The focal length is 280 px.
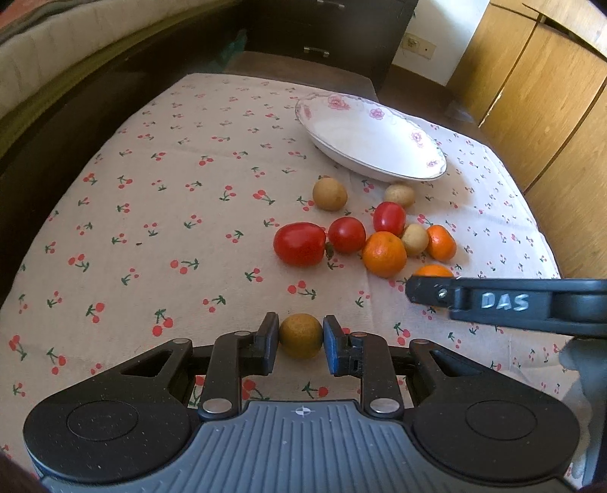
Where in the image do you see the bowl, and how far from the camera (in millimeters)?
(370, 138), 335 millimeters

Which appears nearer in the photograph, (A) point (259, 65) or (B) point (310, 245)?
(B) point (310, 245)

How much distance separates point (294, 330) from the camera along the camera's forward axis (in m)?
0.14

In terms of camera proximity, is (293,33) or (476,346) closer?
(476,346)

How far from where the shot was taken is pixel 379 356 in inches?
3.40

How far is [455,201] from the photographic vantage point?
0.31 meters

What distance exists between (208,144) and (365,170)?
0.16m

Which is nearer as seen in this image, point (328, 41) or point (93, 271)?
point (93, 271)

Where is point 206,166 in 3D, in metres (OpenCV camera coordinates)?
(-0.088, -0.083, 0.241)

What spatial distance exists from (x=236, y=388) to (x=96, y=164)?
26.0cm

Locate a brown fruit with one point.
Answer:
(301, 336)

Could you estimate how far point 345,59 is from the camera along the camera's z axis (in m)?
0.85

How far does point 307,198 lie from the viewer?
248 mm

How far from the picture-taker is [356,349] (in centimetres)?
10.4

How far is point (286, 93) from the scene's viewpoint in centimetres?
37.9

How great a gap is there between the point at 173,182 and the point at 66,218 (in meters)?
0.10

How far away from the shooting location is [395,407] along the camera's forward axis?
5.9cm

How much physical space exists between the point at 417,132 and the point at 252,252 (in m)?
0.29

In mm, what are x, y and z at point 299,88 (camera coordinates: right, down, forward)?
(-5, -270, 397)
